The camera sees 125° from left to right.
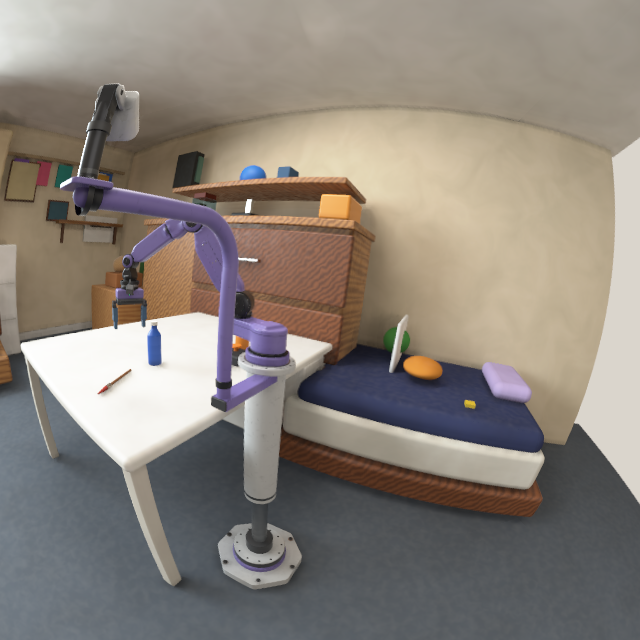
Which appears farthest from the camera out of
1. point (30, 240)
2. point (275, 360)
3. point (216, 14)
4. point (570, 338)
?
point (30, 240)

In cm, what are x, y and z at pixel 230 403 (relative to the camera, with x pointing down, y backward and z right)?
(18.1, -59.7, -19.4)

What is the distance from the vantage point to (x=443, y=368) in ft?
7.20

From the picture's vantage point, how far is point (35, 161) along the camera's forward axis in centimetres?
216.4

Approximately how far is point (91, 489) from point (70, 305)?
3554 mm

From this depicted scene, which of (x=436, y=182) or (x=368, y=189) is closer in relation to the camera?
(x=436, y=182)

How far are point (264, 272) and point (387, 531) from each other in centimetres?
185.3

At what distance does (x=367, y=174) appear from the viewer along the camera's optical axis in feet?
7.98

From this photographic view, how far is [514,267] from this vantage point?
81.33 inches

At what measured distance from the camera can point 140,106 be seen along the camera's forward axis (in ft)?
7.29

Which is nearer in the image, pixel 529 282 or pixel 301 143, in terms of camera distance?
pixel 529 282

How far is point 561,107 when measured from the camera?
4.333ft

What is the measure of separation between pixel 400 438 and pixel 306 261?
126.6 cm

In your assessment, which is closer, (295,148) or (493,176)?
(493,176)

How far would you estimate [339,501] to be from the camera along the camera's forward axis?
1.45m

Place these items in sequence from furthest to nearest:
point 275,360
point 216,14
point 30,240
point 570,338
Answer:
point 30,240 → point 570,338 → point 216,14 → point 275,360

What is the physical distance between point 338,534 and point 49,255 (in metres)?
4.67

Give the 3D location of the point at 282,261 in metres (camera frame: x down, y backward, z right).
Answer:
(-0.412, -2.027, -0.264)

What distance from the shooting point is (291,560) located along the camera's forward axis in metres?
0.97

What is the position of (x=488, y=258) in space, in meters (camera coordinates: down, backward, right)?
(-0.516, -2.146, 1.414)

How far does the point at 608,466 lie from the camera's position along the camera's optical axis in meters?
1.51

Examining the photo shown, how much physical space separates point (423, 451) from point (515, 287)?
161.9 centimetres

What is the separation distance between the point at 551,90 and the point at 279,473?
333.8cm
